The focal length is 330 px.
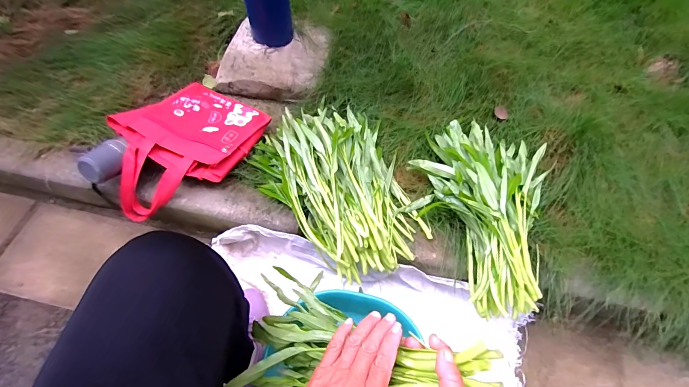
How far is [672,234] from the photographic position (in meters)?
0.775

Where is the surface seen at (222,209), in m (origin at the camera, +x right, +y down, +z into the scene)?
(-0.280, 0.037, 0.762)

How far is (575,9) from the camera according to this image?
1185 mm

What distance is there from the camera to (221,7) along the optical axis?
1.148 metres

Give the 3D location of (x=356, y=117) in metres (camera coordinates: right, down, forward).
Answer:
(0.032, -0.206, 0.901)

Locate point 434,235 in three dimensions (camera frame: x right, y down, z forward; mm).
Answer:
(197, 93, 733)

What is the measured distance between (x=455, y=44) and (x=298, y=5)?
53.1 centimetres

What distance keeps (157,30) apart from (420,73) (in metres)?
0.827

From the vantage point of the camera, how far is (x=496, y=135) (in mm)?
906

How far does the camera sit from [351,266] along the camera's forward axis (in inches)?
27.81

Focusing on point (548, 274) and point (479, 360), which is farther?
point (548, 274)

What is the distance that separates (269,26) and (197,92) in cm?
27.3

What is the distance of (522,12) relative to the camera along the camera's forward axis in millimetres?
1161

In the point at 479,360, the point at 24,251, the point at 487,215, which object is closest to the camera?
the point at 479,360

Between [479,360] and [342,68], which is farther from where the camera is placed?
[342,68]

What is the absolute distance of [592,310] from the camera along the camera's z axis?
69.1cm

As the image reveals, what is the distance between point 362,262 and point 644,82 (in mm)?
1071

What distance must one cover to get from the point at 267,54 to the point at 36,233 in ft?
2.527

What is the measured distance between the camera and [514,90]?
39.69 inches

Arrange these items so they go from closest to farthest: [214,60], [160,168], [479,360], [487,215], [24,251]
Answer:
[479,360], [487,215], [160,168], [24,251], [214,60]

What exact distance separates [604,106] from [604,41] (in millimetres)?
324

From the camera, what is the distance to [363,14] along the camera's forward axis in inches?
40.90
